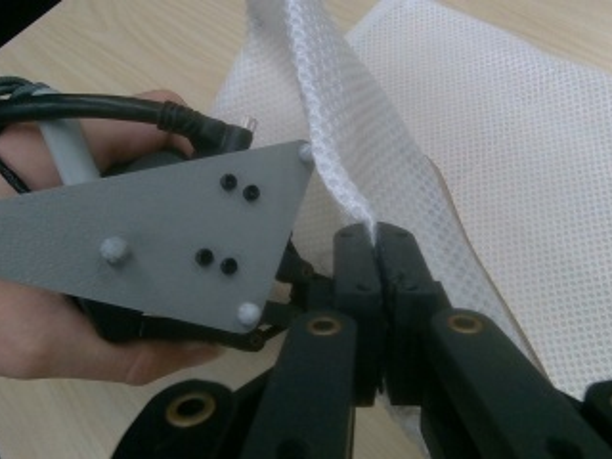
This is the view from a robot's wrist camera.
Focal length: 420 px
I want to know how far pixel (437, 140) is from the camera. 26.1 cm from the camera.
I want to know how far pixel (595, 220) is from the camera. 21.8 cm from the camera.
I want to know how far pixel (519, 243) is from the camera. 22.4 cm from the camera.
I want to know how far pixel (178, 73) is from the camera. 34.5 cm from the camera.
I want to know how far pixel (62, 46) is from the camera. 39.7 cm from the camera.
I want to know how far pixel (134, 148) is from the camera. 15.3 cm from the camera.
